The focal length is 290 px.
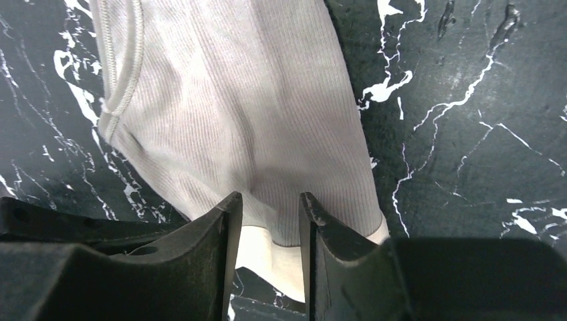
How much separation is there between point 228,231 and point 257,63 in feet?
0.262

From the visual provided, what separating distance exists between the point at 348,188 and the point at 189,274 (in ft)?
0.348

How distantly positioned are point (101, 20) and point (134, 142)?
6.7cm

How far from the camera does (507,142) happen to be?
0.424ft

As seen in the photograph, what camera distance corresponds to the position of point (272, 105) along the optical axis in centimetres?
14.8

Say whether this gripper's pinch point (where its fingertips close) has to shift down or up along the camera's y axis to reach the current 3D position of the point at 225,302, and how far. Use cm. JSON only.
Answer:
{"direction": "down", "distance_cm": 3.8}

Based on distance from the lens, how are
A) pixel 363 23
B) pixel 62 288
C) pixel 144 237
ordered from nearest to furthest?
pixel 62 288 < pixel 363 23 < pixel 144 237

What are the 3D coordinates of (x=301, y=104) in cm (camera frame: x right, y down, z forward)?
(0.9, -2.9, 14.3)

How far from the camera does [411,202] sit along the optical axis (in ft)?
0.528

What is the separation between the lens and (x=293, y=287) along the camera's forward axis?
0.187 meters

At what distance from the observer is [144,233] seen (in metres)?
0.177

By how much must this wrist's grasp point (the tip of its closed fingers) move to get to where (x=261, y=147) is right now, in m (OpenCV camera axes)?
(-0.005, -0.026, 0.012)

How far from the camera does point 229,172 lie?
16.9 cm

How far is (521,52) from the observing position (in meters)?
0.111

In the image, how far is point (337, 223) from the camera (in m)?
0.099

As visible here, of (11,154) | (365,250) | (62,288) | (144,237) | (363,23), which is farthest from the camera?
(11,154)

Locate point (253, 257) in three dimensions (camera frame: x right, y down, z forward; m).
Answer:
(-0.020, 0.061, 0.188)

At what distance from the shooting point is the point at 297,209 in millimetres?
171

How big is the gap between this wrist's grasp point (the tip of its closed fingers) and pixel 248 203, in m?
0.032

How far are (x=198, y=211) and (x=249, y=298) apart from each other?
0.401 ft

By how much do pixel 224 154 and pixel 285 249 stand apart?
72 millimetres

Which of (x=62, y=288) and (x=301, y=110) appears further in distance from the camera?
(x=301, y=110)

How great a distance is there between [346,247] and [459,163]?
0.098 meters

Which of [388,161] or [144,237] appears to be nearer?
[388,161]

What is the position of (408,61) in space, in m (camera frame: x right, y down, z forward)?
(0.054, -0.044, 0.125)

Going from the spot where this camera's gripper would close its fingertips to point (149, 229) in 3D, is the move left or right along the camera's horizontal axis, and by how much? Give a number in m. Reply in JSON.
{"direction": "left", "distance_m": 0.077}

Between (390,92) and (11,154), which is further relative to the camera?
(11,154)
